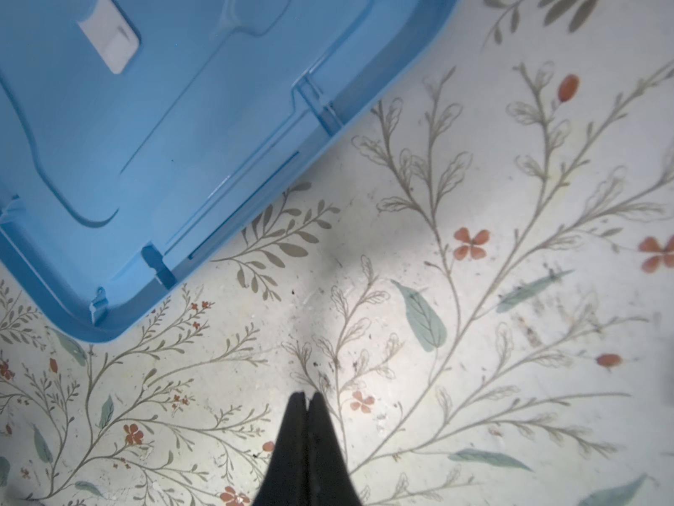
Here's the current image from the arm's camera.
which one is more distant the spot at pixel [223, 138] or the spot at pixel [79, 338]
The spot at pixel [79, 338]
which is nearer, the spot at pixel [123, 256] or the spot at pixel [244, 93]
The spot at pixel [244, 93]
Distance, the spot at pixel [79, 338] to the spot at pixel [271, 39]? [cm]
17 centimetres
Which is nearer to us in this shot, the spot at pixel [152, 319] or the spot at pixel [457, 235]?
The spot at pixel [457, 235]
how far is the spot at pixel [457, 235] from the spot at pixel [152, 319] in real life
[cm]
16 centimetres
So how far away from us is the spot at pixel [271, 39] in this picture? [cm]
11 centimetres
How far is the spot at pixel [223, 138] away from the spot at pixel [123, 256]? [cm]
8 centimetres
